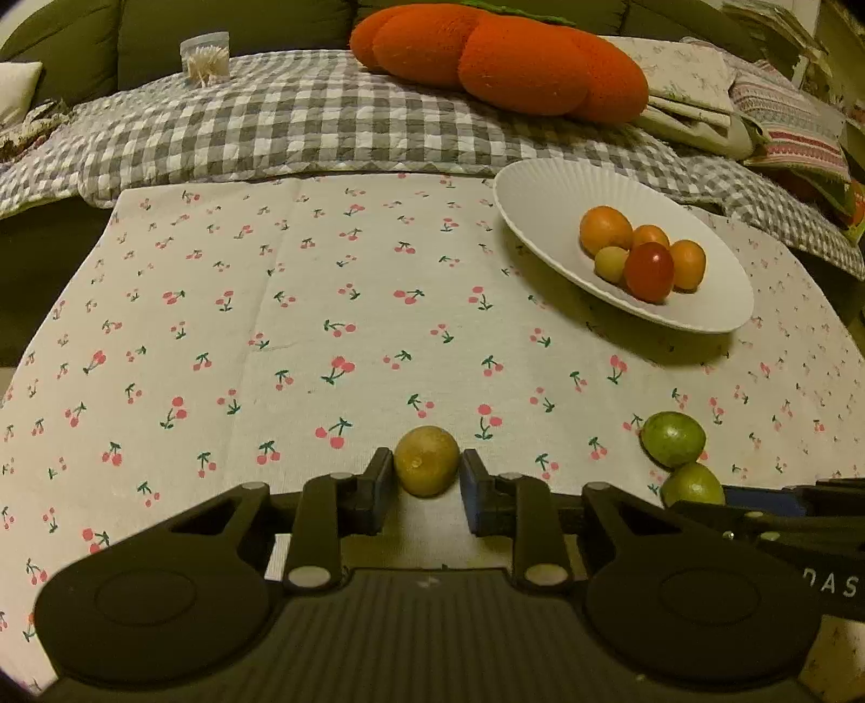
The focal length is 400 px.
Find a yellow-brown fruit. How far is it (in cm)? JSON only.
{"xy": [427, 468], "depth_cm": 14.8}
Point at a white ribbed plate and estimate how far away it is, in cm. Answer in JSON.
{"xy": [519, 184], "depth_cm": 27.9}
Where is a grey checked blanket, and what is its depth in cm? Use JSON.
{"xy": [271, 130], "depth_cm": 30.3}
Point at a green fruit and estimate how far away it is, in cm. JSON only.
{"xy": [692, 484], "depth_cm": 14.7}
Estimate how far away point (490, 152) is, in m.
0.334
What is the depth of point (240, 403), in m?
0.179
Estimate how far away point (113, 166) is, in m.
0.277
